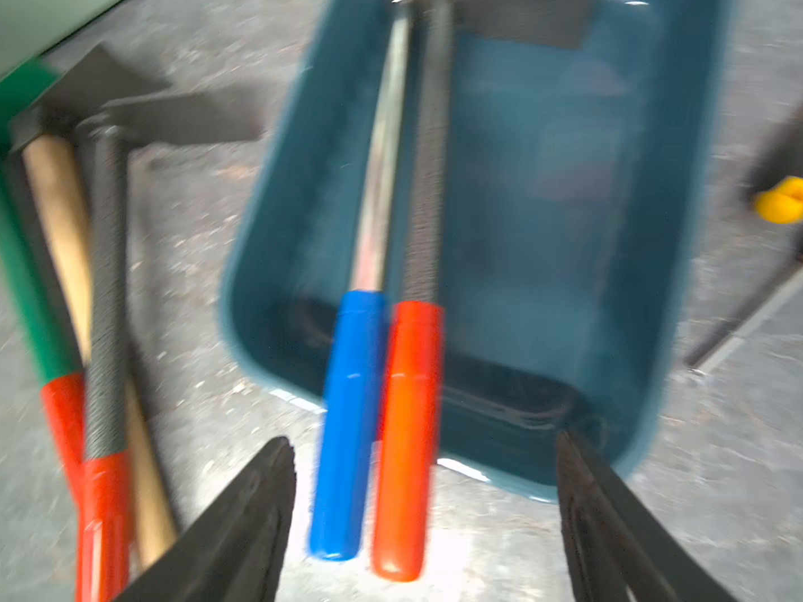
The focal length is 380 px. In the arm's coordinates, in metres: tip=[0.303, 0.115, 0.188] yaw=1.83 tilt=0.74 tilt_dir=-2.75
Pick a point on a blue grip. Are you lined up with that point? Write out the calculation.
Blue grip: at (357, 361)
Where the gripper would land if it went straight down: (453, 406)
Error right in the image ≈ -0.045 m
Error up in the image ≈ 0.026 m
Image right, in the arm's axes = (cos(yaw), sin(yaw)) = (cos(1.83), sin(1.83)) = (-0.256, 0.967)
Image up, in the arm's axes = (-sin(yaw), cos(yaw)) = (-0.967, -0.256)
Move = error right * image right + error up * image up = -0.045 * (-0.256, 0.967) + 0.026 * (-0.967, -0.256) = (-0.014, -0.050) m
New position = tip + move = (0.303, 0.115) + (-0.014, -0.050) = (0.289, 0.065) m
Distance to move = sqrt((-0.014)^2 + (-0.050)^2) = 0.052 m
Lined up (within 0.02 m)? 0.052 >= 0.02, so no
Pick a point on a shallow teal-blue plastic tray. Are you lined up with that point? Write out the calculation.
Shallow teal-blue plastic tray: at (578, 136)
Where the gripper would land if it went straight down: (453, 406)
Error right in the image ≈ 0.097 m
Error up in the image ≈ 0.184 m
Image right, in the arm's axes = (cos(yaw), sin(yaw)) = (cos(1.83), sin(1.83)) = (-0.256, 0.967)
Image up, in the arm's axes = (-sin(yaw), cos(yaw)) = (-0.967, -0.256)
Move = error right * image right + error up * image up = 0.097 * (-0.256, 0.967) + 0.184 * (-0.967, -0.256) = (-0.203, 0.047) m
New position = tip + move = (0.303, 0.115) + (-0.203, 0.047) = (0.100, 0.162) m
Distance to move = sqrt((-0.203)^2 + 0.047^2) = 0.208 m
Lined up (within 0.02 m)? 0.208 >= 0.02, so no
